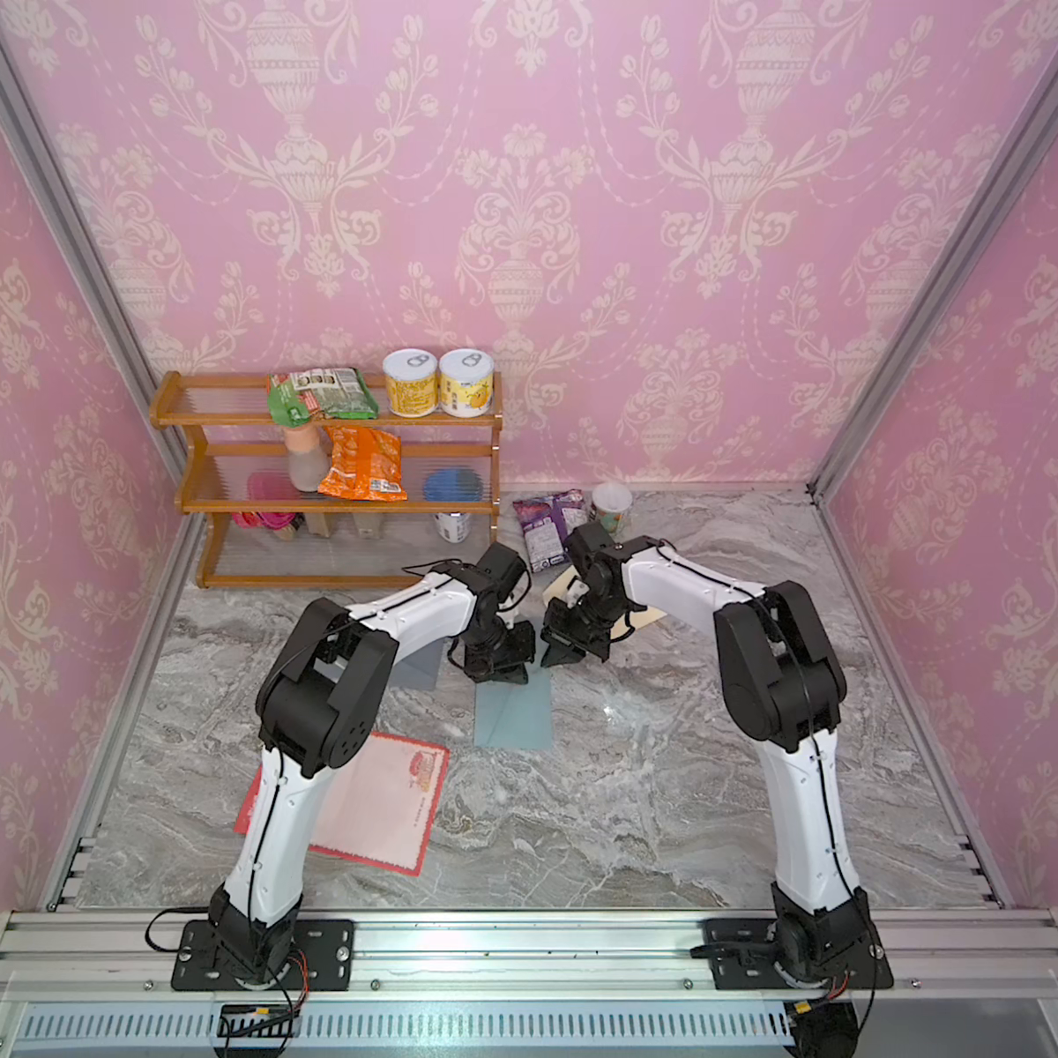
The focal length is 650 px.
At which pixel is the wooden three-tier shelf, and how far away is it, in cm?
(317, 445), 96.1 cm
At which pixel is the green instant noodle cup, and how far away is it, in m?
(611, 501), 1.116 m
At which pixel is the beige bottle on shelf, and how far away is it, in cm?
(307, 446), 95.5 cm
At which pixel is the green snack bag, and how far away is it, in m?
(297, 399), 0.883 m
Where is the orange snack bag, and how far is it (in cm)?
(366, 464), 100.2 cm
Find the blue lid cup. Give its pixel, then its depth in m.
(452, 482), 1.085 m
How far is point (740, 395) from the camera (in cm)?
110.2
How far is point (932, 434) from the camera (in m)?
0.968
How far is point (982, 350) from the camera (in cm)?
88.5
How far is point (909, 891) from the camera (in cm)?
79.6
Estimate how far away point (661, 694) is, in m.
0.961
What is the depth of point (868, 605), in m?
1.119
